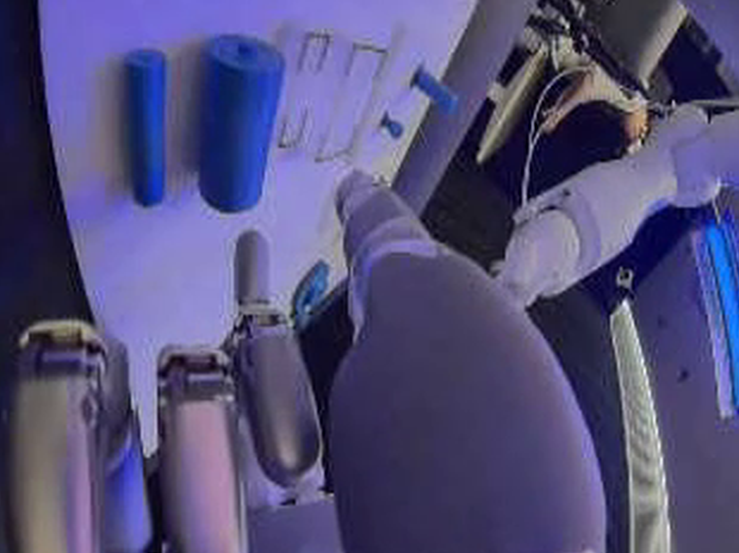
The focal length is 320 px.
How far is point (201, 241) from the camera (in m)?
0.19
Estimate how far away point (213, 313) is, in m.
0.25
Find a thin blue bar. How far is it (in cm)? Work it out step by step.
Position in the image: (144, 127)
Opposite edges: (146, 51), (146, 203)
Size in pixels = 203 − 51 = 152 px
Physical size ≈ 4.8 cm
Depth = focal length × physical size / size in pixels = 320 × 4.8 / 152 = 10.1 cm
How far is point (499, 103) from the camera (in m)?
1.35
